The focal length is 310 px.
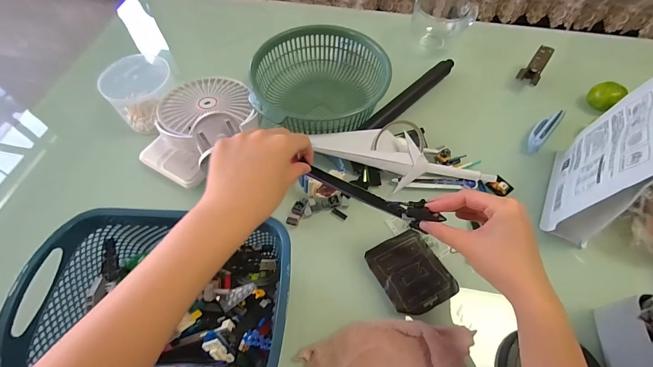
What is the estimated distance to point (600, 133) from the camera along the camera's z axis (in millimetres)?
428

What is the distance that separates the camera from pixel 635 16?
3.746 ft

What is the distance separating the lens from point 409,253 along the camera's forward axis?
1.380 ft

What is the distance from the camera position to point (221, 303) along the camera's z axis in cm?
34.1

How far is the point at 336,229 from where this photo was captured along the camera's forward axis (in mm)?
464

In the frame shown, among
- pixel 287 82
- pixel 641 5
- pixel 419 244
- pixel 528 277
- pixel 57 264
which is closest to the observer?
pixel 528 277

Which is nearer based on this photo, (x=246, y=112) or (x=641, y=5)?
(x=246, y=112)

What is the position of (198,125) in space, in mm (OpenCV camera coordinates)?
(-167, -75, 405)

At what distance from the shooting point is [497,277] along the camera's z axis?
0.910 feet

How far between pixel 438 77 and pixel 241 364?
0.55 meters

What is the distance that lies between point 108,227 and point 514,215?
42.3 cm

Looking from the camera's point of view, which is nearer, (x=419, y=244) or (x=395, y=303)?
(x=395, y=303)

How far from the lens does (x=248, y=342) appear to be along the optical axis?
0.950ft

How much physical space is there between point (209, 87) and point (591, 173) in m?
0.56

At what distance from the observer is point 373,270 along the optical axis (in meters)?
0.40

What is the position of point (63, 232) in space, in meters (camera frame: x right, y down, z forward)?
(-0.268, 0.050, 0.316)

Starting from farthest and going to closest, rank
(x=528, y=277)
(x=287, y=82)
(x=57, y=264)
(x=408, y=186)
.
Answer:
1. (x=287, y=82)
2. (x=408, y=186)
3. (x=57, y=264)
4. (x=528, y=277)

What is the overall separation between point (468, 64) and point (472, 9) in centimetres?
10.4

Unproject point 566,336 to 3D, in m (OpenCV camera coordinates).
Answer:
(0.195, 0.124, 0.252)

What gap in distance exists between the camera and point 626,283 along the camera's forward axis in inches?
17.59

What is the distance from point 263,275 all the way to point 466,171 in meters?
0.33

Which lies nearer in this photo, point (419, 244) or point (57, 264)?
point (57, 264)

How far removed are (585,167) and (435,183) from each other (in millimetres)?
192
